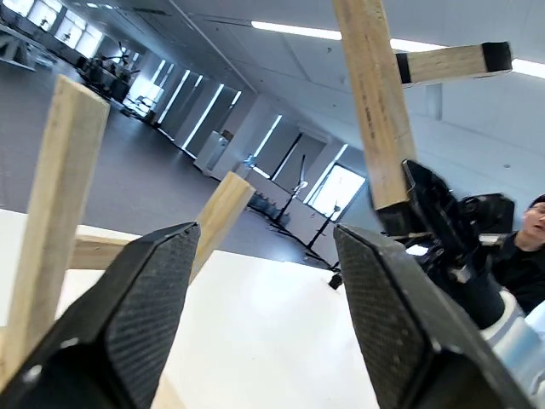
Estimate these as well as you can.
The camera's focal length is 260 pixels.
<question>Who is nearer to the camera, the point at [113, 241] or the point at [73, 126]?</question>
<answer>The point at [73, 126]</answer>
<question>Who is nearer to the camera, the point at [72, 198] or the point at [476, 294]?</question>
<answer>The point at [72, 198]</answer>
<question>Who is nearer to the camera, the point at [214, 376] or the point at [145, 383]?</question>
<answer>The point at [145, 383]</answer>
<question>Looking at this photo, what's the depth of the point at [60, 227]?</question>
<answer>6.3 in</answer>
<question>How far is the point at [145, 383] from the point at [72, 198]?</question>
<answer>5.7 in</answer>
